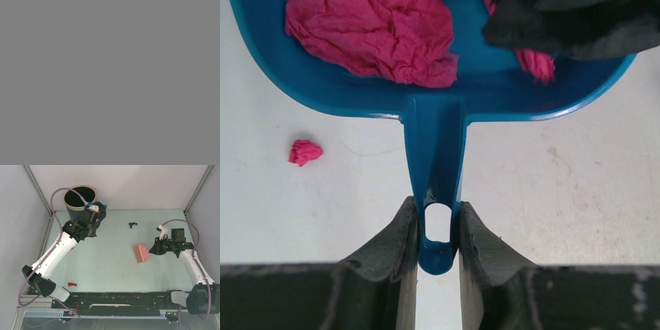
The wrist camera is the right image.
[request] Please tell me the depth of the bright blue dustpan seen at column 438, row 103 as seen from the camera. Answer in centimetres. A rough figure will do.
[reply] The distance from the camera to the bright blue dustpan seen at column 438, row 103 is 10cm.
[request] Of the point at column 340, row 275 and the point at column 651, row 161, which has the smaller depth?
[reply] In this photo, of the point at column 340, row 275 and the point at column 651, row 161, the one closer to the camera is the point at column 340, row 275.
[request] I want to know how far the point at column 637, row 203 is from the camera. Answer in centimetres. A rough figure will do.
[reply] The range from the camera to the point at column 637, row 203 is 38cm.
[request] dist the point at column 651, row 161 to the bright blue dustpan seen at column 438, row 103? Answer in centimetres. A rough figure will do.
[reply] The real-world distance between the point at column 651, row 161 and the bright blue dustpan seen at column 438, row 103 is approximately 37cm.
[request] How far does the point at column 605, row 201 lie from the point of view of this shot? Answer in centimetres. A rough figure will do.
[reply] The point at column 605, row 201 has a depth from the camera of 38cm.
